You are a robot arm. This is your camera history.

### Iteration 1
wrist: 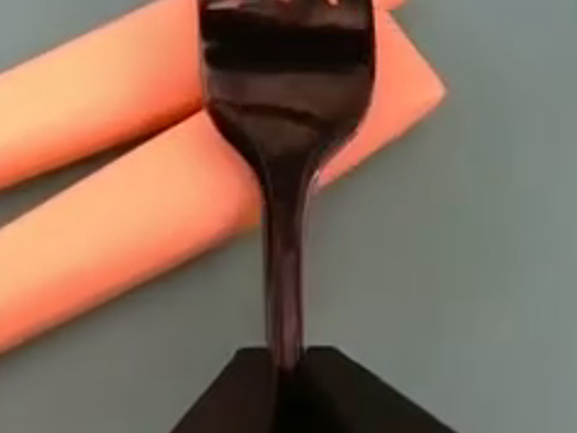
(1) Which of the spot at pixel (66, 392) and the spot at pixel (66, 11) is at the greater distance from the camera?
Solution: The spot at pixel (66, 11) is the farther one.
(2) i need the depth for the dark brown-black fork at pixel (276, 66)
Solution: It's roughly 0.112 m from the lens.
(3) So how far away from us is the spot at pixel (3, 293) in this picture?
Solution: About 0.102 m from the camera.

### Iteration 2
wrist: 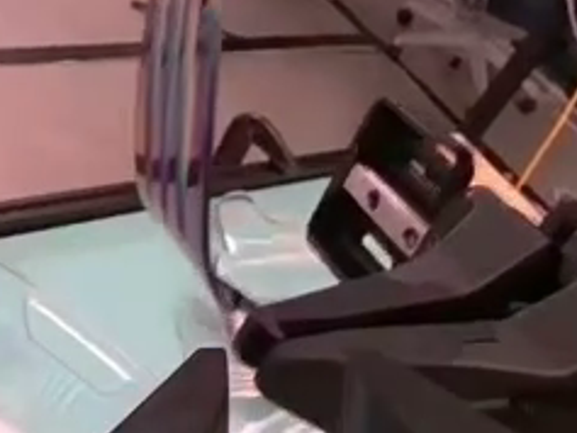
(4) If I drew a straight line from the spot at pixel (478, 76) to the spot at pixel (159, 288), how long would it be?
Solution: Roughly 2.785 m in a straight line.
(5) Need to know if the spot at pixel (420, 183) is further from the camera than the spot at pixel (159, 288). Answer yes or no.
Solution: No.
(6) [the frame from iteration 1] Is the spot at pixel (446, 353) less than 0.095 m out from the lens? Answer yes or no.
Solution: No.
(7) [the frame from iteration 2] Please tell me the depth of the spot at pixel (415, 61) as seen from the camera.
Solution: 3.150 m or so.

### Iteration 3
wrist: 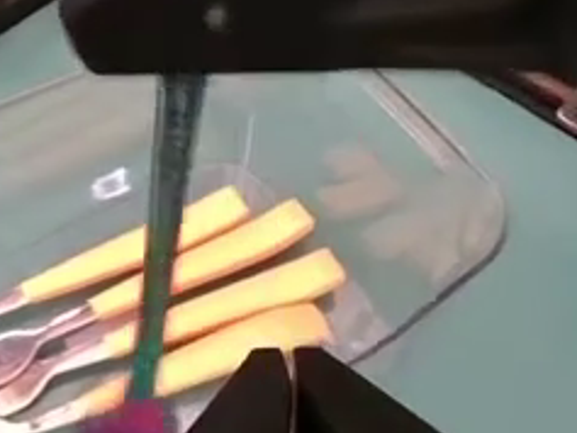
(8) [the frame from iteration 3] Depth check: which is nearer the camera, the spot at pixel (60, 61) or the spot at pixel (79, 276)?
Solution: The spot at pixel (79, 276) is in front.
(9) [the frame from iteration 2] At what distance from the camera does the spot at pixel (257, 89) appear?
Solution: About 2.515 m.
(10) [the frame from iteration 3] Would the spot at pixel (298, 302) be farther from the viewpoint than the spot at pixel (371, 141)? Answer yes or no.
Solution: No.
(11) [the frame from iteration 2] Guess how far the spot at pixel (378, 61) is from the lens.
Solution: It's about 3.024 m away.
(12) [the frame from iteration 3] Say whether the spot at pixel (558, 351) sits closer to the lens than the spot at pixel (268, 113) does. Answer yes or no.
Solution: Yes.
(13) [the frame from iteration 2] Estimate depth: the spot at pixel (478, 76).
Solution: I'd say 3.178 m.
